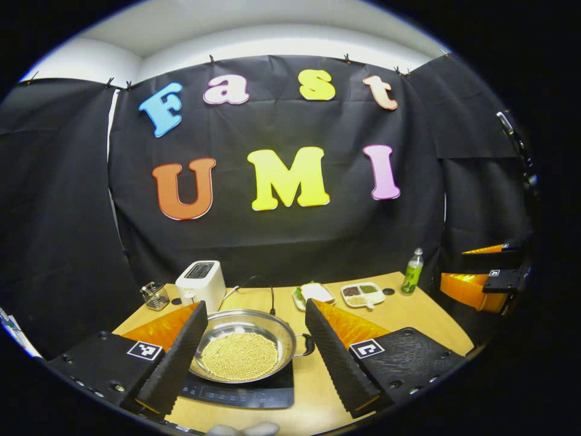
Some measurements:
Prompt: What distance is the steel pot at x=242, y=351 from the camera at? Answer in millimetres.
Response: Maybe 336 millimeters.

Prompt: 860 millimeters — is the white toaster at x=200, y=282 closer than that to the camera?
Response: Yep.

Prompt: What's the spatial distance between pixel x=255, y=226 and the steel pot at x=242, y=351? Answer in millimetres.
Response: Roughly 559 millimeters in a straight line.

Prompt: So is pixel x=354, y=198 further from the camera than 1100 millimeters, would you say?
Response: Nope.

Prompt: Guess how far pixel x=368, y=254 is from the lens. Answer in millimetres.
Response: Looks like 867 millimeters.

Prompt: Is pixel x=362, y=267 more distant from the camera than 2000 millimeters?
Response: Nope.

